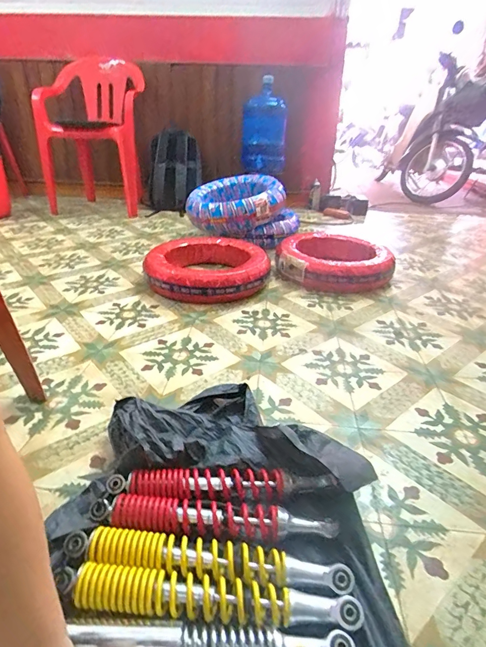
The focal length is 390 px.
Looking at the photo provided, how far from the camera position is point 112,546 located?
1.636 feet

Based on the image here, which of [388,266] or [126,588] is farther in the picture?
[388,266]

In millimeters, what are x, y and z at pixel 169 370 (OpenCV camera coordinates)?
(-172, 110, 909)

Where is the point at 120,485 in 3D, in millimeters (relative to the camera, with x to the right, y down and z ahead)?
(-185, 245, 583)

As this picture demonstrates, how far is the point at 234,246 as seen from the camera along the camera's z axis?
145.2 centimetres

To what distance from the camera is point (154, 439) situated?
62.1 centimetres

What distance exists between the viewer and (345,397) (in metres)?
0.829

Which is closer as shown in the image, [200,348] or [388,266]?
[200,348]

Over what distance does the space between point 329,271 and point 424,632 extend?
982 mm

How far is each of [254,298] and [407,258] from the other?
0.792 meters

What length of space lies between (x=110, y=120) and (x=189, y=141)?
19.37 inches

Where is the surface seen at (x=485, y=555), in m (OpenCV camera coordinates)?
(0.333, 0.318, 0.530)

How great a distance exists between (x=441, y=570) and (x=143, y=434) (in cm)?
46.1

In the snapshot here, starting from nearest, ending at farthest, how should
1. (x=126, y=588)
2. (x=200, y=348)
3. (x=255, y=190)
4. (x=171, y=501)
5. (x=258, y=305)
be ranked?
(x=126, y=588) → (x=171, y=501) → (x=200, y=348) → (x=258, y=305) → (x=255, y=190)

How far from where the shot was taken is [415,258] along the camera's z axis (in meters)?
1.638

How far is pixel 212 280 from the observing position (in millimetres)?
1185

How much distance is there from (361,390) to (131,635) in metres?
0.613

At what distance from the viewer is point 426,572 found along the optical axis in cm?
51.2

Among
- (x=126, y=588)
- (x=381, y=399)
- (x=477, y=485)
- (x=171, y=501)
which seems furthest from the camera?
(x=381, y=399)

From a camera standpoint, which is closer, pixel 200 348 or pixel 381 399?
pixel 381 399

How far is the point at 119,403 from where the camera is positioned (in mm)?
680

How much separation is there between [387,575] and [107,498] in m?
0.398

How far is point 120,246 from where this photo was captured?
1.700 metres
